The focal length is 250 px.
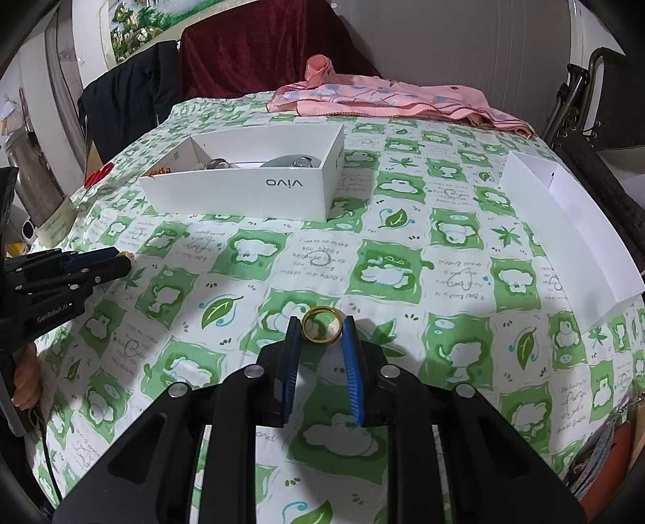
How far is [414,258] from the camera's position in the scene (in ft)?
0.501

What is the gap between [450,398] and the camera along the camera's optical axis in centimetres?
6.2

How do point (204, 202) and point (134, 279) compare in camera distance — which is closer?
point (134, 279)

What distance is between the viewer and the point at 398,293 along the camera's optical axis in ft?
0.451

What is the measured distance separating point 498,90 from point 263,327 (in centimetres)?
85.8

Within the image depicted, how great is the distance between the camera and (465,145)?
27.0cm

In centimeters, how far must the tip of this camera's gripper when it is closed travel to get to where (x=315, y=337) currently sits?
0.6

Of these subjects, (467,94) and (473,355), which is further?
(467,94)

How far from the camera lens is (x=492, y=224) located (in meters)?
0.167

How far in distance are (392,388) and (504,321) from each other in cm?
10.1

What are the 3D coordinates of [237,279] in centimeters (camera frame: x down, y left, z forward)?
(1.0, 5.3, 15.3)

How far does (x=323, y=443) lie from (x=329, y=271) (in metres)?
0.098

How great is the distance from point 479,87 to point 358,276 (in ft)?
2.548

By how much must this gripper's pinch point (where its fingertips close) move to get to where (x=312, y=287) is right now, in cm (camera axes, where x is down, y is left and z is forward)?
(-2.3, 0.6, 1.6)

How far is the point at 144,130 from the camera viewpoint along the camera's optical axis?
25.92 inches

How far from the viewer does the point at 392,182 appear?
209 mm

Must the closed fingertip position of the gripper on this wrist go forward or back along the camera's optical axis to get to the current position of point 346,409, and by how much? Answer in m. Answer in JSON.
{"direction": "back", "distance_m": 0.029}

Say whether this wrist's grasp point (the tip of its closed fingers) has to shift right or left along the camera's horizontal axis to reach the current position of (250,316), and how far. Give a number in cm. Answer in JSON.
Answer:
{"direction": "left", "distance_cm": 4.1}

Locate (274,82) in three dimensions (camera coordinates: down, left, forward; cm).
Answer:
(-45.6, 11.4, 49.0)

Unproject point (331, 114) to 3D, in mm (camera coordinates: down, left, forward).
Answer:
(-237, -18, 341)

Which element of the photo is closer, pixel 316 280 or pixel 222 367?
pixel 222 367

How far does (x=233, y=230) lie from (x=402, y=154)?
19.6 centimetres

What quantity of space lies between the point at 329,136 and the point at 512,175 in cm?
18.8

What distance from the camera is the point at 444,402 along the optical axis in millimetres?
63

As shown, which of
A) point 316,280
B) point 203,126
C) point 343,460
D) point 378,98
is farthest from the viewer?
point 203,126

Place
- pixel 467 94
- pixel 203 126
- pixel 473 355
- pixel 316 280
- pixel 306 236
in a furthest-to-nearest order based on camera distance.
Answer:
pixel 467 94
pixel 203 126
pixel 306 236
pixel 316 280
pixel 473 355

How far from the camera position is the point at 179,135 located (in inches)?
15.31
